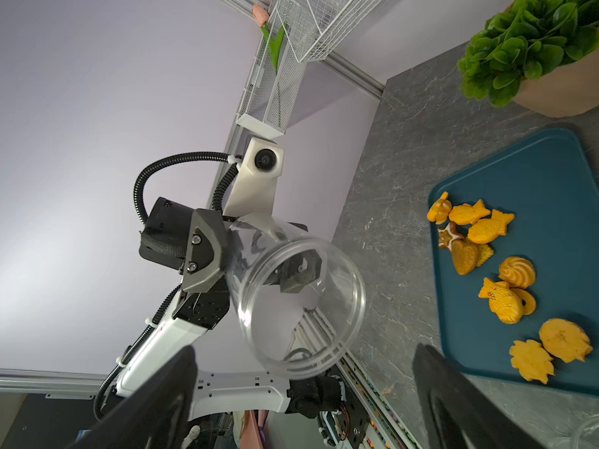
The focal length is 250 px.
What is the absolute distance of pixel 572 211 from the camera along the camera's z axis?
0.305 metres

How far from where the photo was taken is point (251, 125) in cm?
62.9

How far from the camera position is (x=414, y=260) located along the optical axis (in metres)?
0.505

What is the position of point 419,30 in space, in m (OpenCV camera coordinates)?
(0.260, -0.393, 0.531)

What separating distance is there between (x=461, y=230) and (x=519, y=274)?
11.3 centimetres

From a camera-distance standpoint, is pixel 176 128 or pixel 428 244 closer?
pixel 428 244

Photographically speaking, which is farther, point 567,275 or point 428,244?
point 428,244

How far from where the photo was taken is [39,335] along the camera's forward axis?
2.062ft

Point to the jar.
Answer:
(294,307)

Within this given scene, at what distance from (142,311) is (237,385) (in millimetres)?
374

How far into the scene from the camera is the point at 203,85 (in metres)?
0.649

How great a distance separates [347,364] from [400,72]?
736 millimetres

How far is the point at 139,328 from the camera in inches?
27.50

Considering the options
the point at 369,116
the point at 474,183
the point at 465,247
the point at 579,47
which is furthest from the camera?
the point at 369,116

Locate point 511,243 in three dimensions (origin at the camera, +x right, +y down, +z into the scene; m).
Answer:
(0.306, 0.025, 0.356)

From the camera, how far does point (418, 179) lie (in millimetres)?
550

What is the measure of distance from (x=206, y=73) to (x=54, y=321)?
0.684 metres

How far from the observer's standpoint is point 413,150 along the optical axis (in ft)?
1.929
